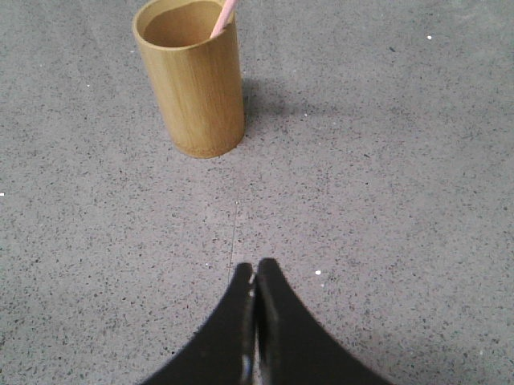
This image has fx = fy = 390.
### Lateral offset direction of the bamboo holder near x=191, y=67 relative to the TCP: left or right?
left

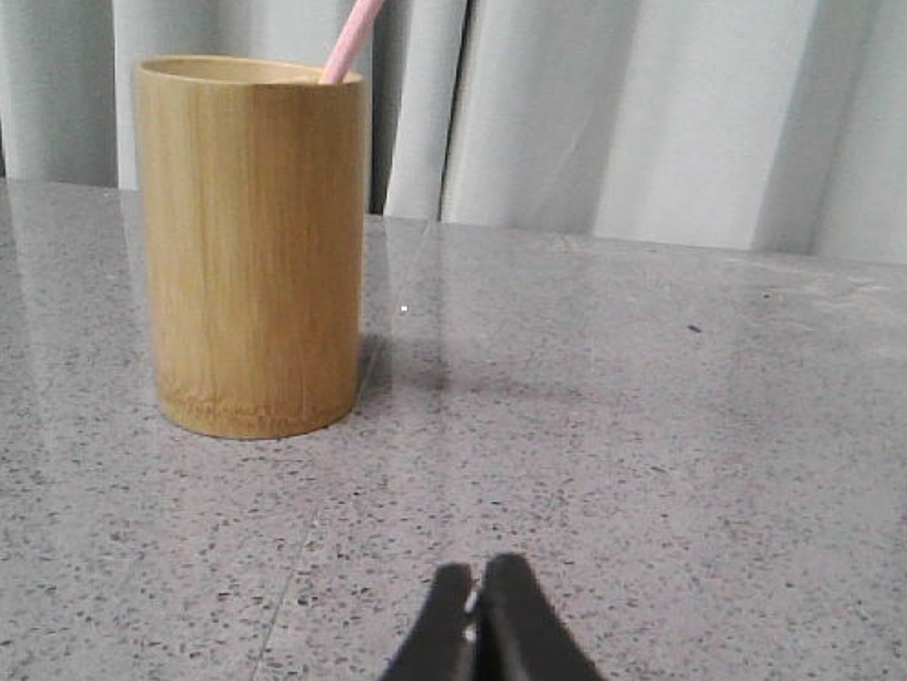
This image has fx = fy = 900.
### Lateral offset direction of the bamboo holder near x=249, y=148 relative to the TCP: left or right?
left

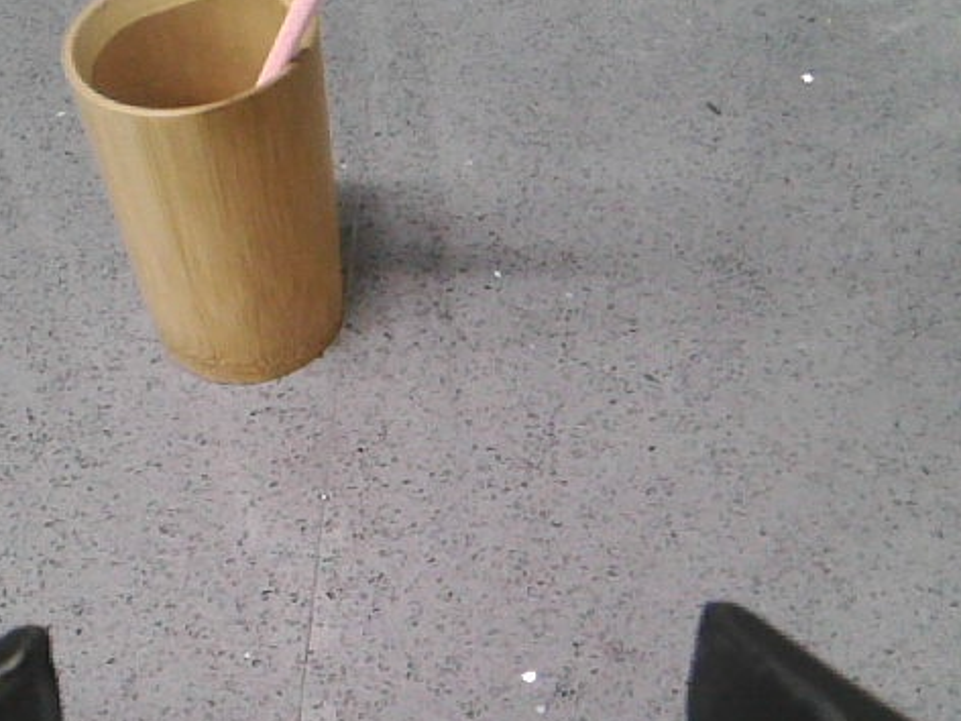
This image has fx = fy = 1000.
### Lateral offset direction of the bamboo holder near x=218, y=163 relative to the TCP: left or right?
left

